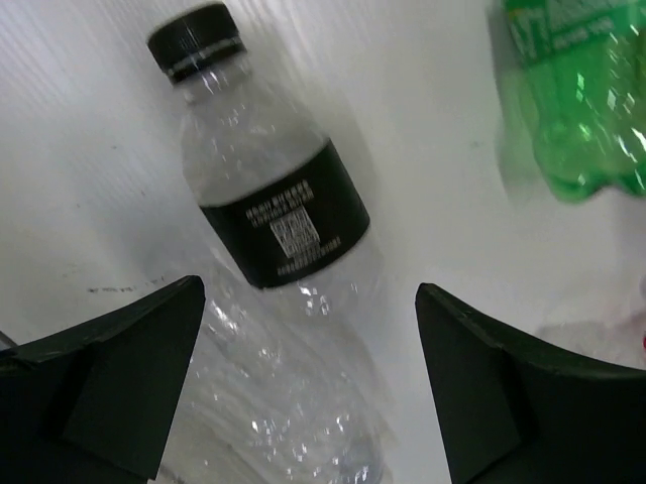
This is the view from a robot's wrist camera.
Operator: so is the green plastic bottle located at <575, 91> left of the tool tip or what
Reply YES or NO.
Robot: NO
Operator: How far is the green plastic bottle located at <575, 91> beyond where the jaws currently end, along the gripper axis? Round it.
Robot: 7 centimeters
